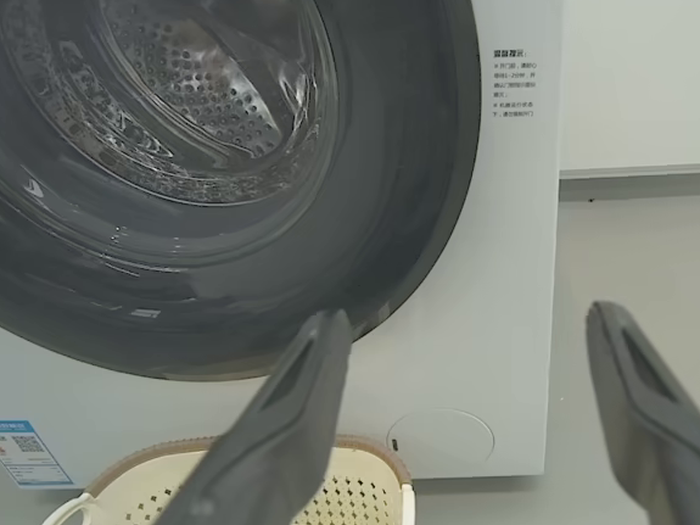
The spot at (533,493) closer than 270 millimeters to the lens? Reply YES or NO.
NO

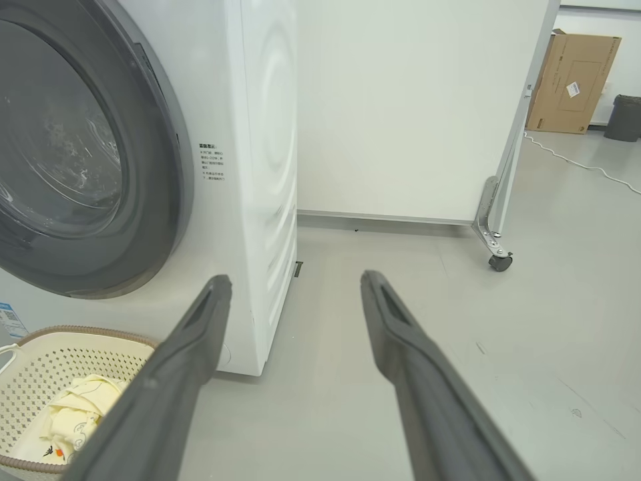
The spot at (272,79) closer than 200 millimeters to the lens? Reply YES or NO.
NO

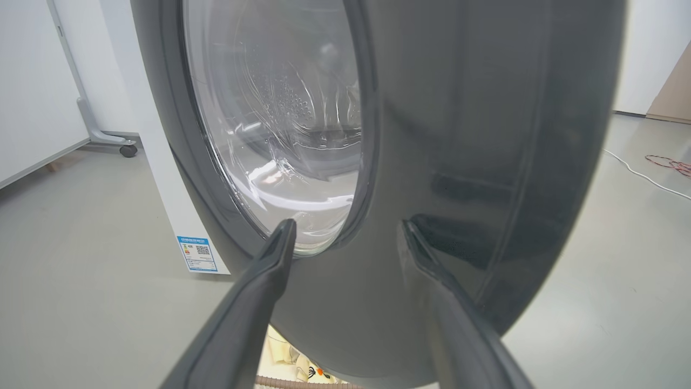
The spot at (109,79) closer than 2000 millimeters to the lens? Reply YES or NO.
YES

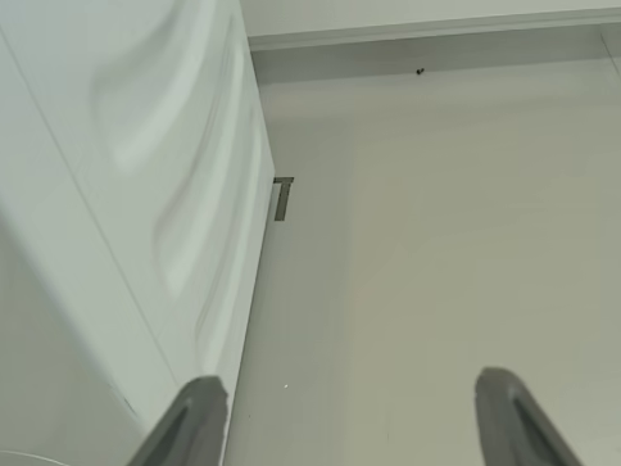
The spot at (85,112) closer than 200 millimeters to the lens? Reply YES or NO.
NO

